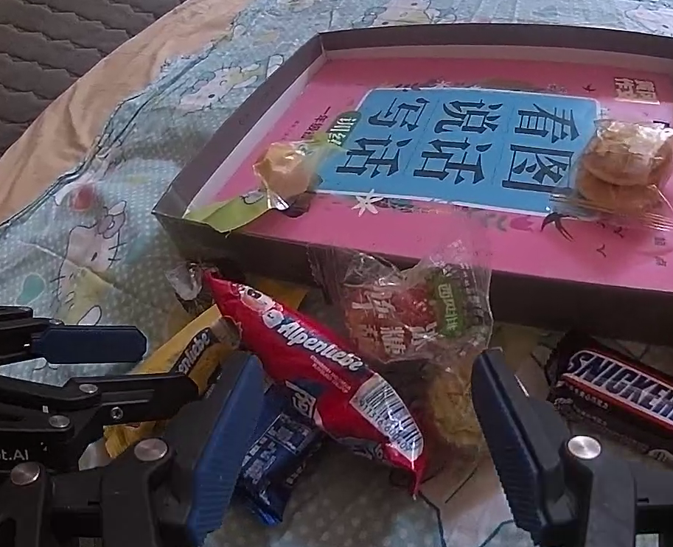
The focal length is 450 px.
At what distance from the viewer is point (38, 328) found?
0.186m

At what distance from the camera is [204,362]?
0.196 meters

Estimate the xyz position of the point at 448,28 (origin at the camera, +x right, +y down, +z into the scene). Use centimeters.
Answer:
(8.5, -18.9, 30.6)

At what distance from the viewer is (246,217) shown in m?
0.219

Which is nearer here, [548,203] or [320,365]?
[320,365]

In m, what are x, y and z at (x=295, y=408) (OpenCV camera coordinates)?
(-0.015, 0.049, 0.158)

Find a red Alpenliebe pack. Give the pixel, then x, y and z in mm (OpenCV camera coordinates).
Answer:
(318, 369), at (-7, 34, 156)

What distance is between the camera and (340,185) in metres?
0.263

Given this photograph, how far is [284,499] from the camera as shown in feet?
0.513

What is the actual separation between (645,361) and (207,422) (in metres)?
0.166

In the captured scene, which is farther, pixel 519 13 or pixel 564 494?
pixel 519 13

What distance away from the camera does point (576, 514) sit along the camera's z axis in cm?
6.2

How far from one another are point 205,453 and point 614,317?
151 millimetres

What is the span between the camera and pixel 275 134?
12.52 inches

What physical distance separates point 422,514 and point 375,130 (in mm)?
231

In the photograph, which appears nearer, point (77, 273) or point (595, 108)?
point (595, 108)

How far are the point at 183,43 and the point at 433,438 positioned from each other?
56.6cm

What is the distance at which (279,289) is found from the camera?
22.6 centimetres
